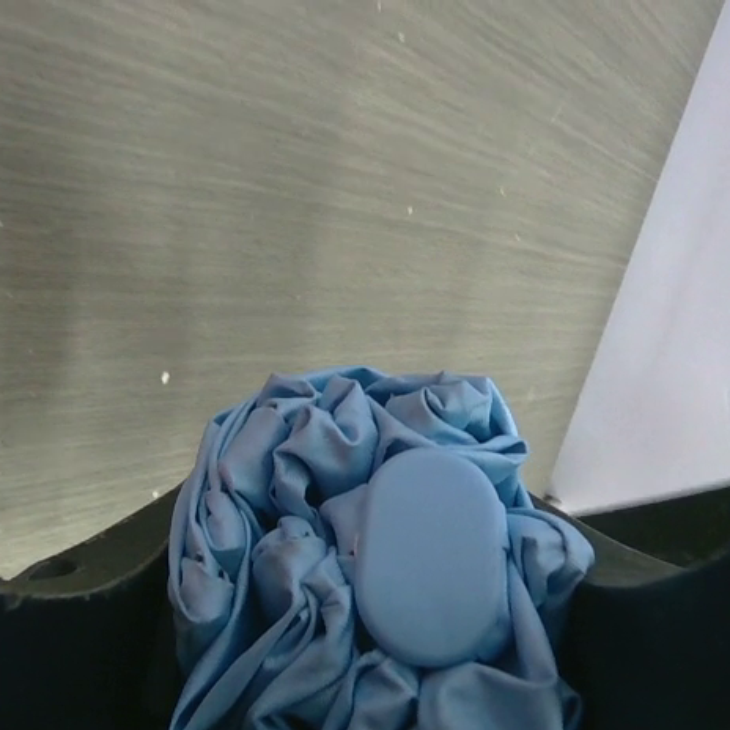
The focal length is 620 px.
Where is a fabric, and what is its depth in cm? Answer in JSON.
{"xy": [288, 675], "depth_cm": 7.4}
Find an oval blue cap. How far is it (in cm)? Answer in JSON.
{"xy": [431, 549], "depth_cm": 7.9}
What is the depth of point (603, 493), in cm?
70.2
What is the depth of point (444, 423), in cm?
9.6
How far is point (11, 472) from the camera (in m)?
0.246
